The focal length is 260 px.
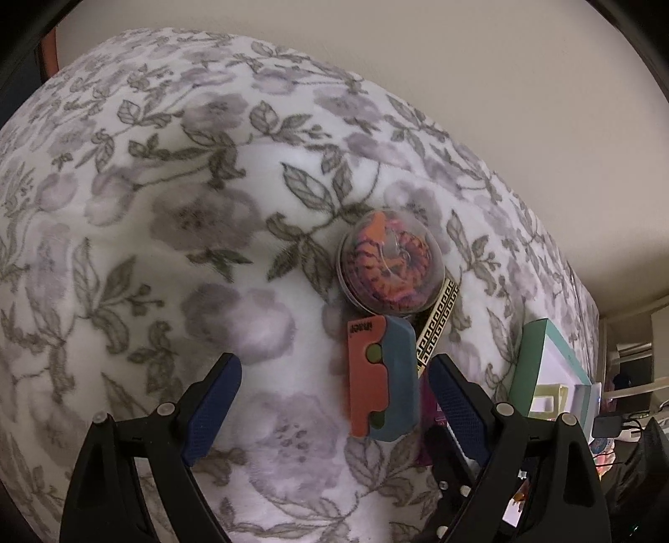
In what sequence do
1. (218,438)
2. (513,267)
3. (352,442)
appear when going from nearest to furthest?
(218,438) < (352,442) < (513,267)

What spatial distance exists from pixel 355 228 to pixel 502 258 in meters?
0.190

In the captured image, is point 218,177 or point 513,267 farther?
point 513,267

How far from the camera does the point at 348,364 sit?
0.502 feet

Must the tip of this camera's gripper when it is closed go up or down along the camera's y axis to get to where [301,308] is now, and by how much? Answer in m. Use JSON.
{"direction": "up", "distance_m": 0.022}

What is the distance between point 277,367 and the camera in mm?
139

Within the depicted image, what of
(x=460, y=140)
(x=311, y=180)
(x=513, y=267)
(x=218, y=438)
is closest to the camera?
(x=218, y=438)

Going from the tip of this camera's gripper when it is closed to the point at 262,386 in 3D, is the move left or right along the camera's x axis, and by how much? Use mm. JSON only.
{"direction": "left", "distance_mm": 40}

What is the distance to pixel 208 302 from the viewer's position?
136 millimetres

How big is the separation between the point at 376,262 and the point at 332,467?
129 mm

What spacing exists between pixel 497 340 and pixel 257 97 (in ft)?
1.072

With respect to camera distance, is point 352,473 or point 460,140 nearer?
point 352,473

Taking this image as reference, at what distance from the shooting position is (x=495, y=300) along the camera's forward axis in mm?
212

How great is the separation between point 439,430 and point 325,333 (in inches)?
3.61

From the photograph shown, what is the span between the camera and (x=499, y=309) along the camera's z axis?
8.32 inches

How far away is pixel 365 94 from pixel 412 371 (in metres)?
0.299

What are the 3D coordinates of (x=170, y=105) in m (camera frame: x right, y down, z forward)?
(-0.155, -0.173, 0.161)

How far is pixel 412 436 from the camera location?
0.152 m

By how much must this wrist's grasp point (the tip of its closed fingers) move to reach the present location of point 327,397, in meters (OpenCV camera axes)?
(-0.003, 0.031, 0.013)

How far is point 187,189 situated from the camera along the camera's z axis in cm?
14.9

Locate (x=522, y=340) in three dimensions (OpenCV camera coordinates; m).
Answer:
(0.198, 0.056, 0.211)

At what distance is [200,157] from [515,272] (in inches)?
12.87

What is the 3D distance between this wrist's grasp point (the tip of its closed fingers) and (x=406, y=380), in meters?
0.040

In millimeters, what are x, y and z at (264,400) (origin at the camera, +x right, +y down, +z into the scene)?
(-39, 64, 131)

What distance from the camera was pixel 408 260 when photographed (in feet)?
0.524

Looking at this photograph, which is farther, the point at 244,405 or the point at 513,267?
the point at 513,267

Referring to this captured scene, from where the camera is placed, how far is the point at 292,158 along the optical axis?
0.596 ft
